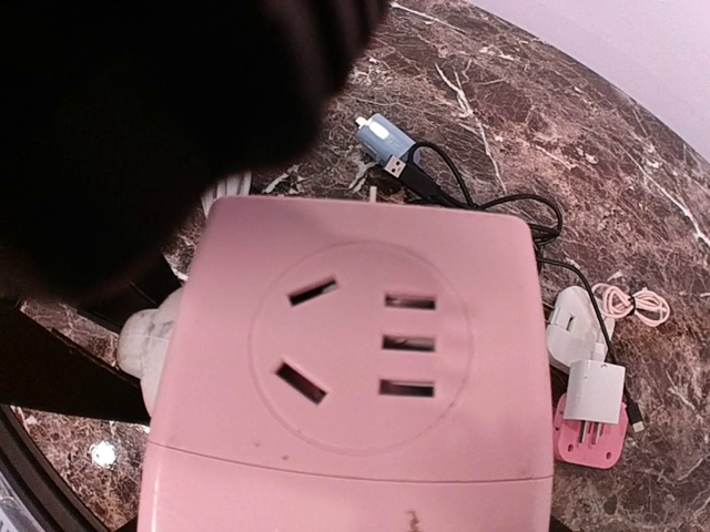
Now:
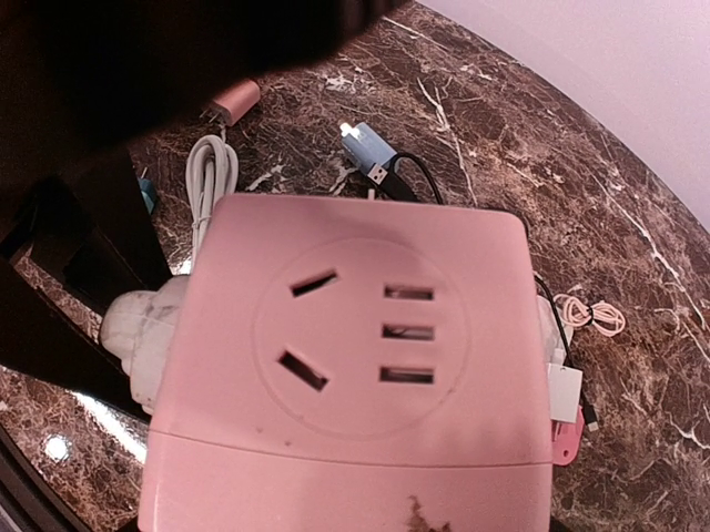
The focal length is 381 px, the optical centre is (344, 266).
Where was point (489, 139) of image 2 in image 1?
[515, 121]
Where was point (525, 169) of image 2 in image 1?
[555, 150]
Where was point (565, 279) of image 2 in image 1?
[604, 267]
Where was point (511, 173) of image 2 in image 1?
[541, 156]
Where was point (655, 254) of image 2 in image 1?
[697, 234]
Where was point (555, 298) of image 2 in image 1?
[594, 288]
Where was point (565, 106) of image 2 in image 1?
[593, 82]
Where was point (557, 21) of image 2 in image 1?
out of view
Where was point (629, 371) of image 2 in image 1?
[675, 363]
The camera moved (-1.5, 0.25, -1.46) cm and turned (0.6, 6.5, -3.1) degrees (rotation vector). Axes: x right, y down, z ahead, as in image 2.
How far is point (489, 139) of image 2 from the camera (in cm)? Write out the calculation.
Match in image 1: (515, 121)
Lens distortion: too large to triangulate
Depth ≈ 37.4 cm
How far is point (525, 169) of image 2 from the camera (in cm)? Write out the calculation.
Match in image 1: (555, 150)
Lens distortion: too large to triangulate
Depth ≈ 36.7 cm
